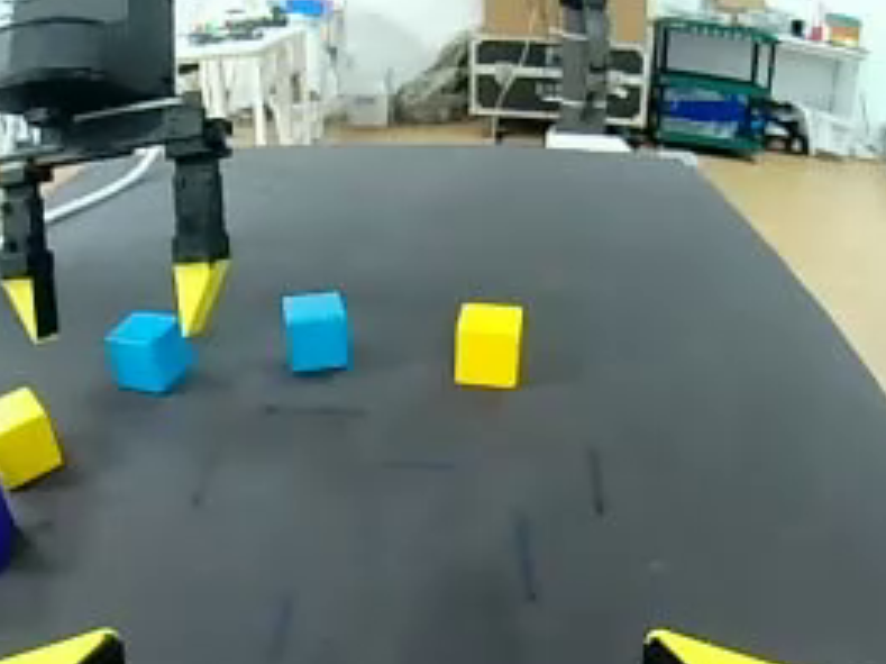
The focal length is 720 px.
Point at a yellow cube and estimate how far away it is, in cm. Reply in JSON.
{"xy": [490, 338], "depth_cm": 33.9}
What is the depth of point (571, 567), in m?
0.25
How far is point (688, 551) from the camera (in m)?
0.25
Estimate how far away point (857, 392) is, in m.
0.34
